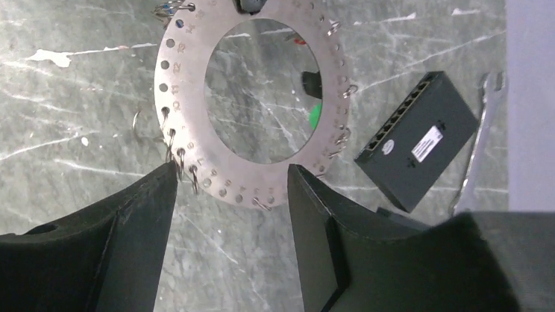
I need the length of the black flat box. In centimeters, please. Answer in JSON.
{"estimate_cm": 16.0}

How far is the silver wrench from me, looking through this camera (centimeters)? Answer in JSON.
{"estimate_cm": 46.0}

